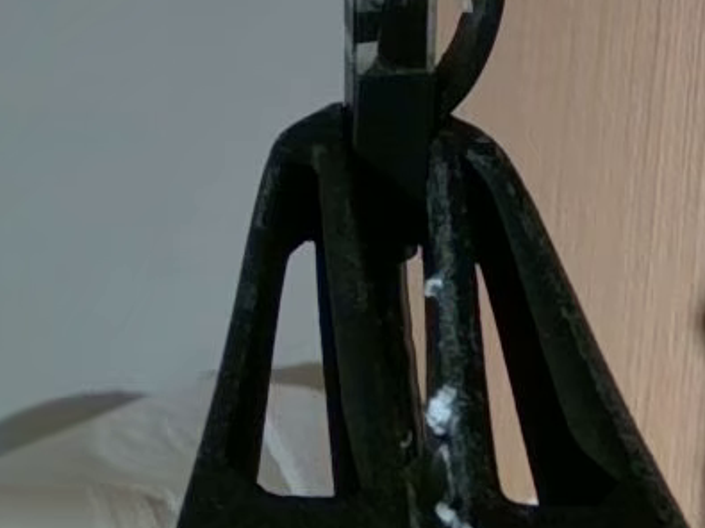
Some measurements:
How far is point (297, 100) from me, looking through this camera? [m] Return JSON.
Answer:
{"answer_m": 0.538}
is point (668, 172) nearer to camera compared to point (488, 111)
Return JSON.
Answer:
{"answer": true}
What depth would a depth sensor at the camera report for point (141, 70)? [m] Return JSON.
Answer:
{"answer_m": 0.483}
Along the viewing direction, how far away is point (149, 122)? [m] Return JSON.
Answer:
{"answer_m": 0.486}
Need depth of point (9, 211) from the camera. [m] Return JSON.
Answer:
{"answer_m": 0.447}
